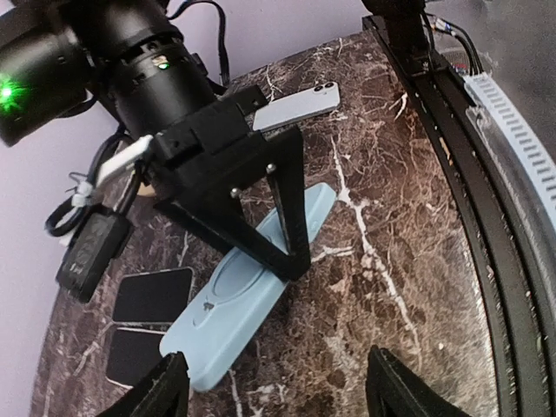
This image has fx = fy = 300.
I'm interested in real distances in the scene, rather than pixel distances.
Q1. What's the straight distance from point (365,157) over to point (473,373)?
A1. 0.253 meters

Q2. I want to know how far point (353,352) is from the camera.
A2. 0.222 meters

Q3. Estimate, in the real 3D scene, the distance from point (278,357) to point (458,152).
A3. 0.278 meters

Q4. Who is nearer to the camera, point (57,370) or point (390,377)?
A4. Point (390,377)

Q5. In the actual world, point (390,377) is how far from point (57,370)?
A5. 0.552 meters

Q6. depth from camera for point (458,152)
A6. 0.275 meters

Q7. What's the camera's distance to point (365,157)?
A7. 0.333 meters

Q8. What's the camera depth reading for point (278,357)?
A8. 0.248 meters

